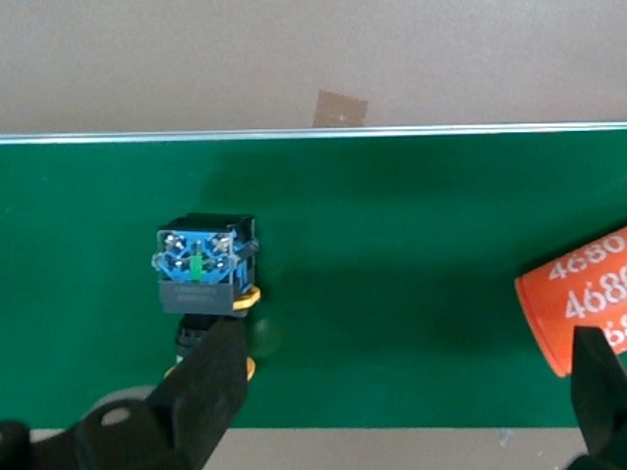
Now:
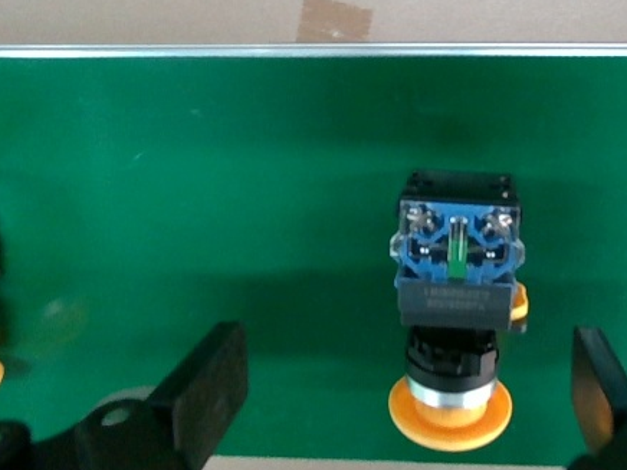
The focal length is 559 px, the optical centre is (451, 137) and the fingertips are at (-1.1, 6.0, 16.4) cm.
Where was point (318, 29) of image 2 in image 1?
[329, 115]
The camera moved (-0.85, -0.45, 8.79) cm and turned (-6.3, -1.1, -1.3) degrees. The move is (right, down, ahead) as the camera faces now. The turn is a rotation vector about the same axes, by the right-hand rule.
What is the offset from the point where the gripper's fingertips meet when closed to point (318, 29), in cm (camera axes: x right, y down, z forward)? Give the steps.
Same point in image 1: (329, 115)
Lens distortion: small
Corrected for the turn = (329, 115) rotated by (6.3, 1.1, 1.3) degrees = (340, 50)
Disparity in x = 340 - 318 = 22 px
Pixels from centre = 340 - 451 = -111 px
Depth = (focal length * move right - pixels from centre * move ahead) / disparity = (559 * (-0.85) - (-111) * 8.79) / 22 = (-475.15 - (-975.69)) / 22 = 500.54 / 22 = 22.8 cm
Right of the camera = (x - centre x) * depth / focal length = (318 - 451) * 22.8 / 559 = -5.4 cm
Down from the camera = (y - centre y) * depth / focal length = (29 - 137) * 22.8 / 559 = -4.4 cm
Offset = (right, down, depth) - fingertips = (-5.4, -4.4, 22.8) - (-1.1, 6.0, 16.4) = (-4.3, -10.4, 6.4) cm
Is that point where the fingertips would close? no
